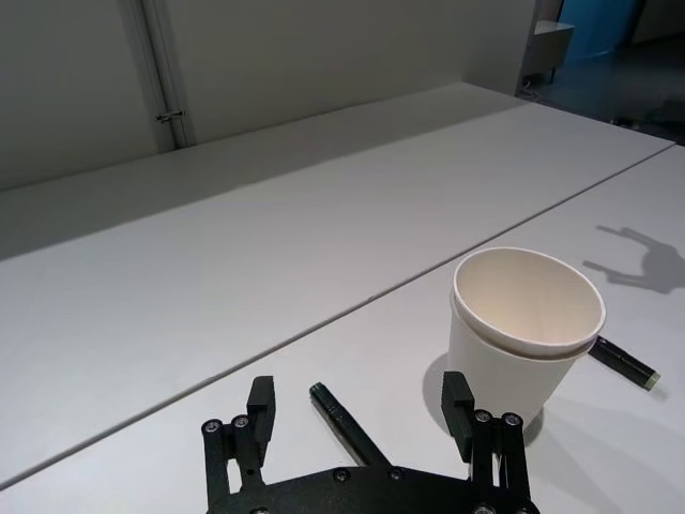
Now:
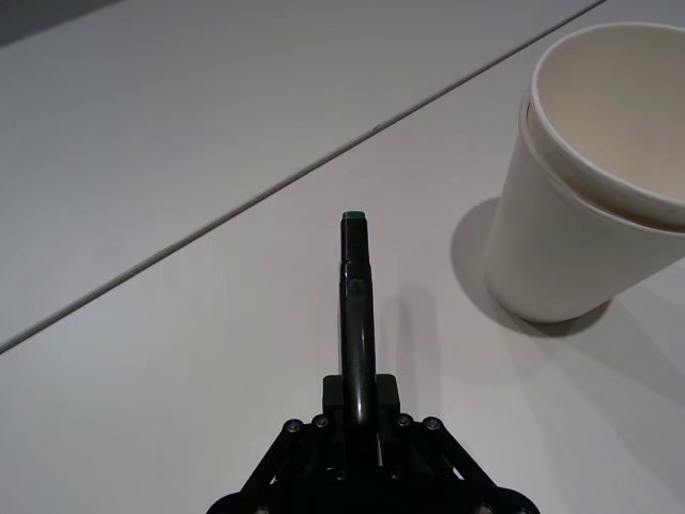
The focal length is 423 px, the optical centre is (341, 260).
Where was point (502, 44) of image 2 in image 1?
[460, 248]
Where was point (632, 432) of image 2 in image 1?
out of view
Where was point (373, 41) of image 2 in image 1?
[367, 244]
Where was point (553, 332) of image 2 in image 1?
hidden
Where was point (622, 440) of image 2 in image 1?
out of view
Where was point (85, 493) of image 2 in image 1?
out of view
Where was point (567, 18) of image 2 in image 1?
[505, 232]
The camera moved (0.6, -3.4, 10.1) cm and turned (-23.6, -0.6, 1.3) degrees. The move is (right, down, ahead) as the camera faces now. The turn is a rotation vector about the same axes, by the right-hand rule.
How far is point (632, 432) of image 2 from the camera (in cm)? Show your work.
In image 1: out of view, so can't triangulate
Depth by eye ≈ 21.9 cm
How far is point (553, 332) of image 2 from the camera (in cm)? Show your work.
In image 1: hidden, so can't triangulate
Depth by eye ≈ 24.8 cm
